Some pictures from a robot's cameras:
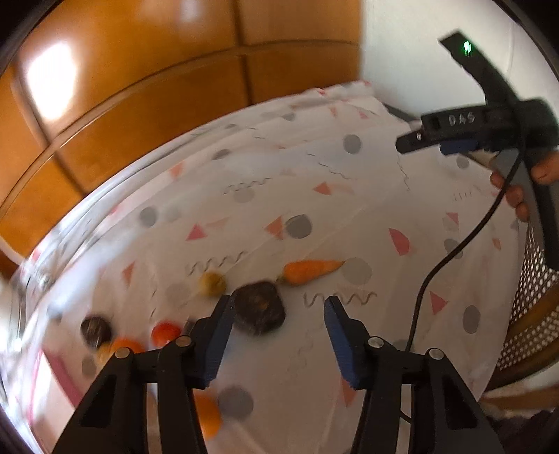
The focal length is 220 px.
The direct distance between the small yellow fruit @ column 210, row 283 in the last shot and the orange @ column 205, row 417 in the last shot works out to 12.0 cm.
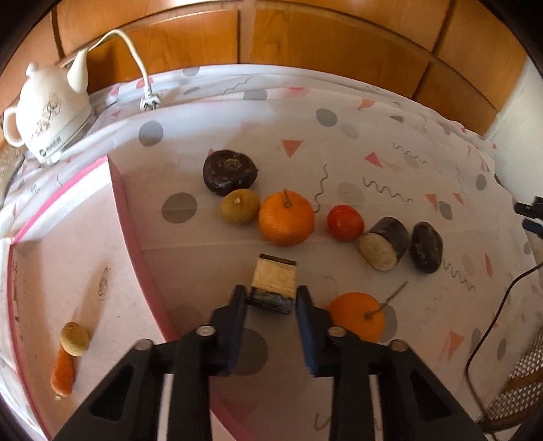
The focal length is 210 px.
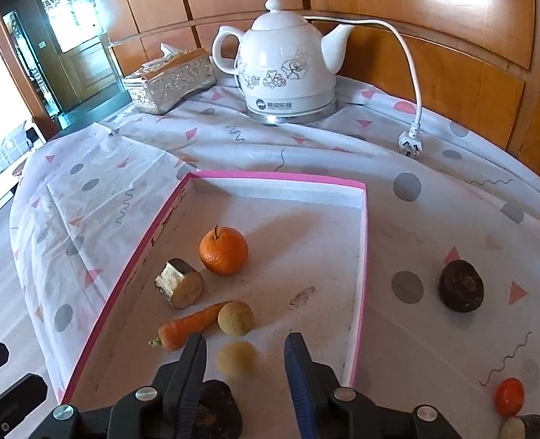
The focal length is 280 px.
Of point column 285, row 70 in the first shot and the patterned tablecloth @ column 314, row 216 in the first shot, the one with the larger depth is point column 285, row 70 in the first shot.
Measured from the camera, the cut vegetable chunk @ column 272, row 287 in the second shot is 11.2 cm away.
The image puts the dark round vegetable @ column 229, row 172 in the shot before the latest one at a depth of 15.8 cm.
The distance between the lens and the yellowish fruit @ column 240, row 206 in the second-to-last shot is 14.5 cm.
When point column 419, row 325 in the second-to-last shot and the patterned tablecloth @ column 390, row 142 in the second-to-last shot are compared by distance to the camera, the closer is point column 419, row 325 in the second-to-last shot.
